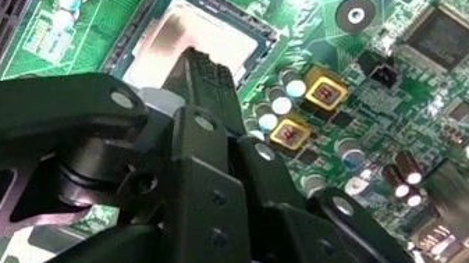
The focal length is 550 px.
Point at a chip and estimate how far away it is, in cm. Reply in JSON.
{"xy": [441, 35], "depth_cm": 17.0}
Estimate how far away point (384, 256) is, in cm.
10.9
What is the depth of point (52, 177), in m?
0.111
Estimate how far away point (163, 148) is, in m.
0.115
